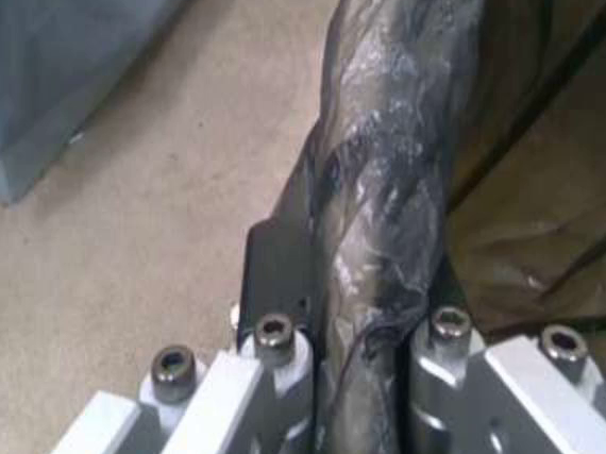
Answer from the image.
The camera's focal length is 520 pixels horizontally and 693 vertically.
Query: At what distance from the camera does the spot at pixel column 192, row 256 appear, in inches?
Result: About 25.4in.
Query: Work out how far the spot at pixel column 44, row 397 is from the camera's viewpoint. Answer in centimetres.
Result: Its depth is about 52.2cm.
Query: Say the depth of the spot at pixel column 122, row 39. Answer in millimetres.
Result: I'd say 653mm.
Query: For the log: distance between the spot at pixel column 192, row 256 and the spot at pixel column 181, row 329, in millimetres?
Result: ~81mm
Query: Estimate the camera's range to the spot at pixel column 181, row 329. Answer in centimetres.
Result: Depth: 58.9cm.
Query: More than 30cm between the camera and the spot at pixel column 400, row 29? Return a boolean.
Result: false
